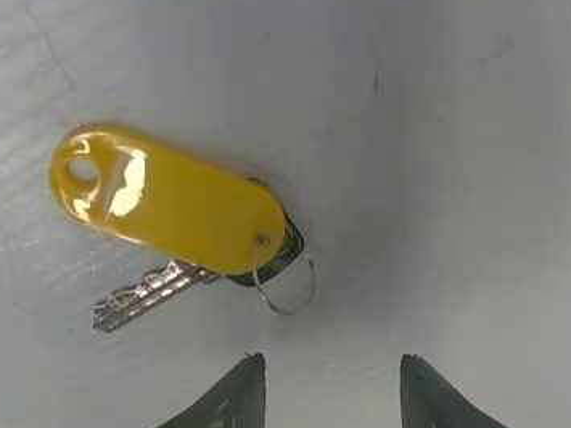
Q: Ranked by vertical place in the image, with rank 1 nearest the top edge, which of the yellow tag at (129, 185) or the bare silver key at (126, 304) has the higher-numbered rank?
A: the bare silver key
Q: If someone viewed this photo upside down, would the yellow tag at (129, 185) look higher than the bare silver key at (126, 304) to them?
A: no
